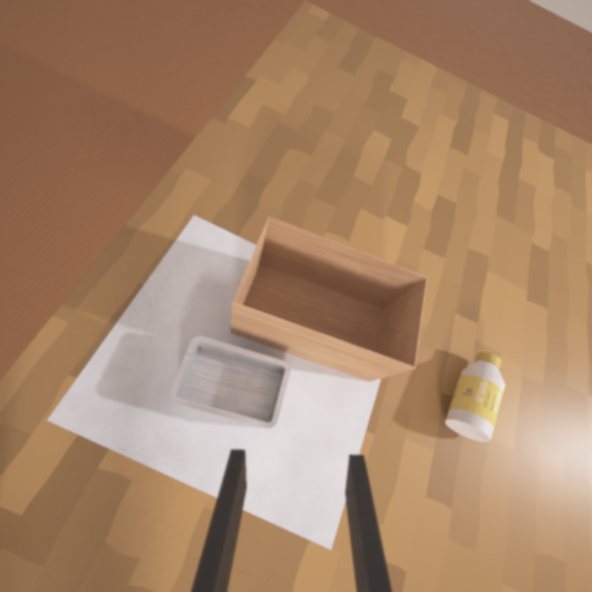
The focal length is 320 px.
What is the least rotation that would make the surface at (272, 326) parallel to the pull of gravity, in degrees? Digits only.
0

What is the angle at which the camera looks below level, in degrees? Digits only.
65

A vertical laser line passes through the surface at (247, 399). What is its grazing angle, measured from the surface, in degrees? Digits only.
90

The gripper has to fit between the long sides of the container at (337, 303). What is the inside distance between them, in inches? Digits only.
4

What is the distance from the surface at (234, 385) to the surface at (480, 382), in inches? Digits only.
12

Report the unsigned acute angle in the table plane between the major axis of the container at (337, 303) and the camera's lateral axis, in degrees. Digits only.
17

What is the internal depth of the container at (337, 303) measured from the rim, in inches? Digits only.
4

